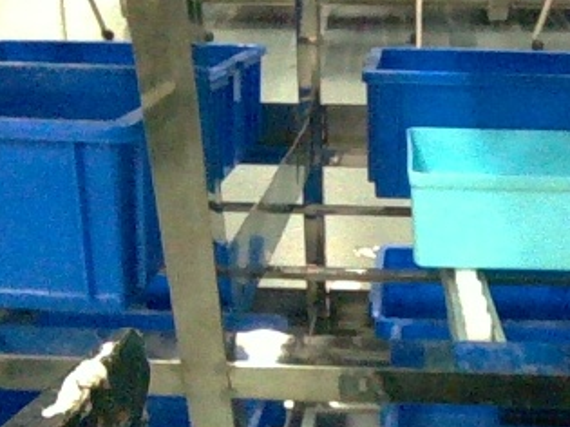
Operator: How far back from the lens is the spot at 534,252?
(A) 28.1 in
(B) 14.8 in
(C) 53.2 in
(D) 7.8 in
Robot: A
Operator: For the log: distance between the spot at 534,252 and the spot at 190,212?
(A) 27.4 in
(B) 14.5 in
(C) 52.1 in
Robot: B
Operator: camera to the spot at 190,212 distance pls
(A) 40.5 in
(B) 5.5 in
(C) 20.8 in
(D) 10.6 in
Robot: C
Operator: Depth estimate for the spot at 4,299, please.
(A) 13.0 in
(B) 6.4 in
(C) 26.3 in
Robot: C
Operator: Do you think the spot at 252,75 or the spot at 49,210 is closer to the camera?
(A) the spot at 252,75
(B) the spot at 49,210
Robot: B
